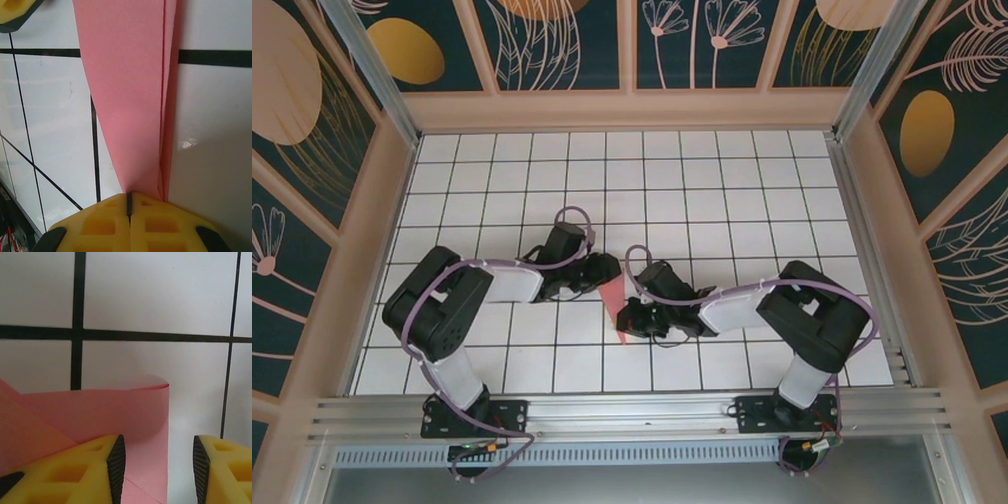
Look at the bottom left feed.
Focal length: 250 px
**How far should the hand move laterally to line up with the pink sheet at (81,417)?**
1.0in left

